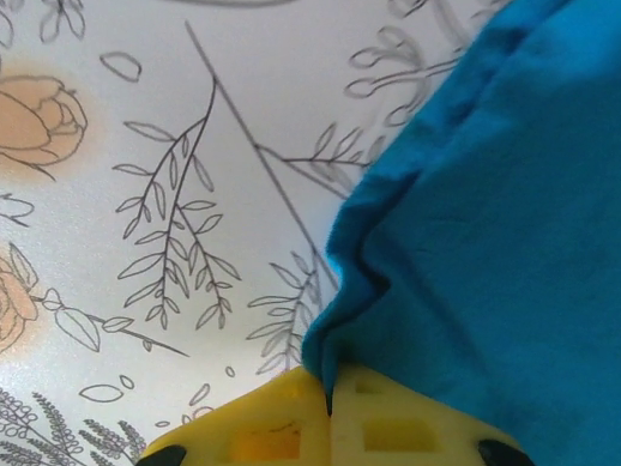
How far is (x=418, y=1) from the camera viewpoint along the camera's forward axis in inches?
3.27

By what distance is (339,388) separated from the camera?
8.0 centimetres

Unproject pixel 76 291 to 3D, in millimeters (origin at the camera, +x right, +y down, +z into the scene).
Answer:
(-47, 12, 96)

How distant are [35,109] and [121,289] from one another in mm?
37

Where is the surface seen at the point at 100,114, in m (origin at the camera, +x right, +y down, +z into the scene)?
(-0.038, -0.021, 0.084)

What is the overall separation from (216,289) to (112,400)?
1.42 inches

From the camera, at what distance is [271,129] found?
8.8cm

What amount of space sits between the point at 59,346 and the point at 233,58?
0.070m

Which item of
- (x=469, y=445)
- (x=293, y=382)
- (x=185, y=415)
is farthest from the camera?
(x=185, y=415)

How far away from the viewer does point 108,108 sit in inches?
3.30

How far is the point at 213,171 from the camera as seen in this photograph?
0.090 m

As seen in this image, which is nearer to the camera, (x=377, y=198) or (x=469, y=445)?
(x=469, y=445)

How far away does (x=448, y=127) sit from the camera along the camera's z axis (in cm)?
9.0

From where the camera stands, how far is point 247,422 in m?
0.072

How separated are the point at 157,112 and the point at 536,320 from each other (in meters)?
0.094

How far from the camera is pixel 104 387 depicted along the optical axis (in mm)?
104

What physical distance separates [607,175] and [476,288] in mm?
36

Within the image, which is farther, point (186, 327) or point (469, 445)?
point (186, 327)

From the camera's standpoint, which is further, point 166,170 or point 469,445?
point 166,170

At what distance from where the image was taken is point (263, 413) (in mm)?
73

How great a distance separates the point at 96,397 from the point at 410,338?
71 millimetres

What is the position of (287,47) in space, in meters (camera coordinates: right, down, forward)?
(-0.004, -0.034, 0.083)

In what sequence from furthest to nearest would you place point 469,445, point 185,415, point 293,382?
point 185,415
point 293,382
point 469,445
